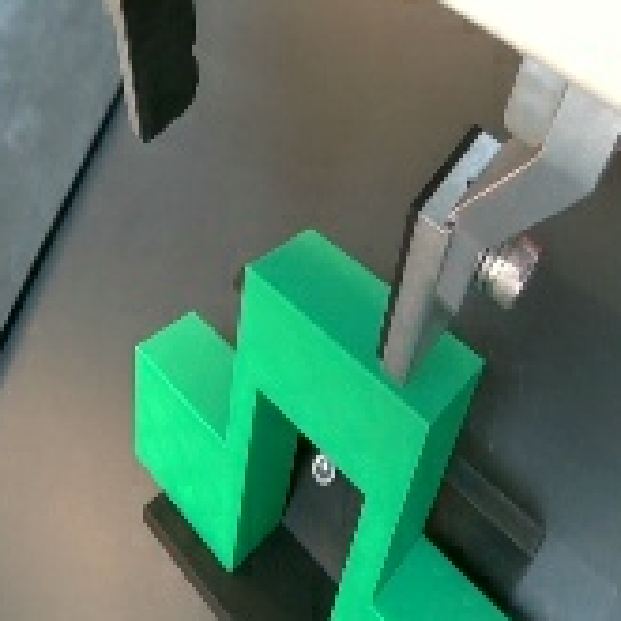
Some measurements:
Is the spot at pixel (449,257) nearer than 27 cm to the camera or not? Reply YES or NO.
YES.
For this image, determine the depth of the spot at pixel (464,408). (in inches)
The camera is 6.5 in from the spot at pixel (464,408).
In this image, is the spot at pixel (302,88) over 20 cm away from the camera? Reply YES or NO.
YES.
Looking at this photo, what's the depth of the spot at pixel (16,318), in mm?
327 mm, roughly.
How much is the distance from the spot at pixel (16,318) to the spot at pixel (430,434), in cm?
They're about 27.2 cm apart.
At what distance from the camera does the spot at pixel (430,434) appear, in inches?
5.7 in, roughly.
